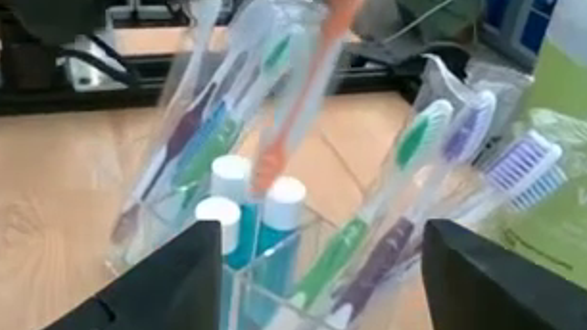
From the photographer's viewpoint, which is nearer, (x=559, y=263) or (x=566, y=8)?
(x=566, y=8)

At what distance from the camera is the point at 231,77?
355mm

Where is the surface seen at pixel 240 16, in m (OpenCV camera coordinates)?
(-0.030, -0.084, 0.345)

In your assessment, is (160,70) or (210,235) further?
(160,70)

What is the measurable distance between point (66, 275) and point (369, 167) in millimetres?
264

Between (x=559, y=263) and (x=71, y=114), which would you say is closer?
(x=559, y=263)

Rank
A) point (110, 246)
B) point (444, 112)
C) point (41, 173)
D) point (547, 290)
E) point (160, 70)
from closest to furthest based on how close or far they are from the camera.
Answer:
1. point (547, 290)
2. point (444, 112)
3. point (110, 246)
4. point (41, 173)
5. point (160, 70)

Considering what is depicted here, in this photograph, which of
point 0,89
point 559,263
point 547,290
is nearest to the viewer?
point 547,290

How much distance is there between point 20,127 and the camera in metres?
0.511

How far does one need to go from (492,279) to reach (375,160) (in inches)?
18.30

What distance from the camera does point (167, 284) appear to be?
3.05 inches

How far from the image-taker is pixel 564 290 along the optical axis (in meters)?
0.079

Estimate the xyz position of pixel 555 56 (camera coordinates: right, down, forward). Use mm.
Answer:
(130, -54, 313)

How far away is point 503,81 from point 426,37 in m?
2.820

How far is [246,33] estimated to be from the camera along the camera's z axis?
0.347 meters

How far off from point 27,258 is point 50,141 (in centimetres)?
14.0

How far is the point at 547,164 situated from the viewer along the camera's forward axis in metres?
0.245

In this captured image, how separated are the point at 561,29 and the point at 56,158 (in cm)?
37.0

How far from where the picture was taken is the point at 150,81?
570 mm

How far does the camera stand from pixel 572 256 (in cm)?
33.2

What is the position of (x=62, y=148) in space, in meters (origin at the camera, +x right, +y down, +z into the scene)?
(-0.188, -0.013, 0.494)

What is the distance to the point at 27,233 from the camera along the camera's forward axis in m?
0.409

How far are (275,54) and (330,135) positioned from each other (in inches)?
9.46
